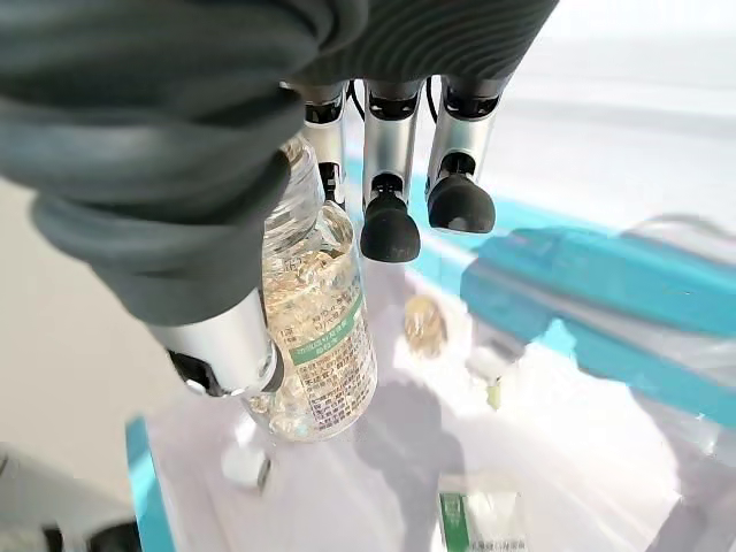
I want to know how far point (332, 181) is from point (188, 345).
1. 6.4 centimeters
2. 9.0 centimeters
2
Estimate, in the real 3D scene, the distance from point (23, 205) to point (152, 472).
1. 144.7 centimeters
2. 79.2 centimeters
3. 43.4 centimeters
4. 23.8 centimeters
3
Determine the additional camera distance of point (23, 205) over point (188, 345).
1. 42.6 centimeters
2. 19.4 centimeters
1
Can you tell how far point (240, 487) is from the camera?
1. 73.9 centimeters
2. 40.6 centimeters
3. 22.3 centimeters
2
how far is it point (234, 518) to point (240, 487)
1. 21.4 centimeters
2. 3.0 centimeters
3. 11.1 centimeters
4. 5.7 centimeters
2
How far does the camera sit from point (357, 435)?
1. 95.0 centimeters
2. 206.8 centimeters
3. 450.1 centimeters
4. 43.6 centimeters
4
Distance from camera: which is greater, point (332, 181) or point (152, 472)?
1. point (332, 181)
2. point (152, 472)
2
